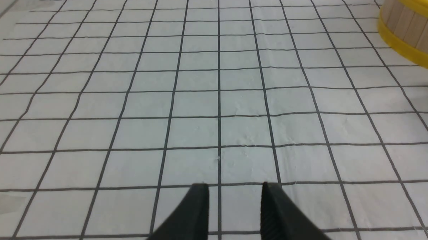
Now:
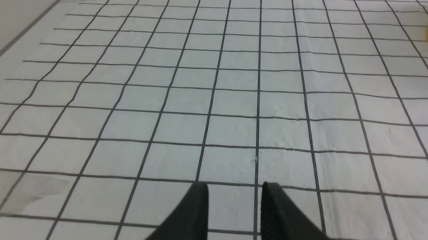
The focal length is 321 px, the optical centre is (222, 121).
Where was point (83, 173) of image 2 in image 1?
[40, 187]
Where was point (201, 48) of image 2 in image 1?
[159, 50]
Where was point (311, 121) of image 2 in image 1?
[271, 116]
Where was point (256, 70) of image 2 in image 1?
[216, 69]
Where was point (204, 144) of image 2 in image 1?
[166, 148]
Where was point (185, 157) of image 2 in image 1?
[146, 162]
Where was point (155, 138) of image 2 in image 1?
[114, 146]
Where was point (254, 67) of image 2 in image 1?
[213, 67]
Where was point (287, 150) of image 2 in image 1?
[249, 146]
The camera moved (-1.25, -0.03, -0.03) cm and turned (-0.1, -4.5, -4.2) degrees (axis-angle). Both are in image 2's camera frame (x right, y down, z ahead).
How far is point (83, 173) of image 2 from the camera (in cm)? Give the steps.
Same point in image 1: (40, 187)
Lens distortion: small
Corrected for the turn = (40, 187) rotated by (0.1, 4.5, 4.2) degrees = (68, 172)
Shift in x = 68 - 83 = -15 px
Pixels from centre = 68 - 222 = -154 px
Depth = (focal length · move right - pixels from centre · move ahead) / shift = (321 · (-1.25) - (-154) · (-0.03)) / (-15) = (-401.25 - 4.62) / (-15) = -405.87 / (-15) = 27.1 cm
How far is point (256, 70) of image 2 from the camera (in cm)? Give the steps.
Same point in image 1: (216, 69)
Lens distortion: small
Corrected for the turn = (216, 69) rotated by (0.1, 4.5, 4.2) degrees = (245, 69)
Shift in x = 245 - 256 = -11 px
Pixels from centre = 245 - 222 = 23 px
Depth = (focal length · move right - pixels from centre · move ahead) / shift = (321 · (-1.25) - 23 · (-0.03)) / (-11) = (-401.25 - (-0.69)) / (-11) = -400.56 / (-11) = 36.4 cm
